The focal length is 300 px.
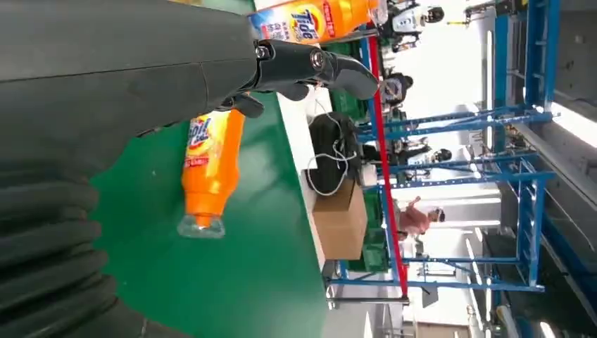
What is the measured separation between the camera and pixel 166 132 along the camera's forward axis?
1.398 ft
